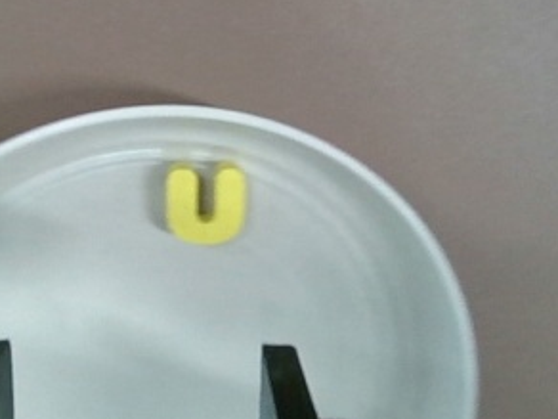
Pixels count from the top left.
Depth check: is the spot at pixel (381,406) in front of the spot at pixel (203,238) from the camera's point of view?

no

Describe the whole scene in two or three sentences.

A pale, round plate or shallow dish rests on a plain brownish surface, with part of it cut off by the frame. A yellow piece shaped like the letter U lies inside it near the rim. Two dark gripper fingers reach in from the bottom of the view.

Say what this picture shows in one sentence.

A yellow U-shaped piece sits near the rim of a round, pale plate, with the dark tips of a gripper at the bottom edge.

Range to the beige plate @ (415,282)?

Roughly 240 mm from the viewpoint.

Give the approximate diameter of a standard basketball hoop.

About 46 cm (18 inches)

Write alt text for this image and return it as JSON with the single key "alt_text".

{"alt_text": "Yellow letter U on a pale round plate, seen from above by a gripper camera"}

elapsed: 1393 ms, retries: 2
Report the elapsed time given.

1393 ms

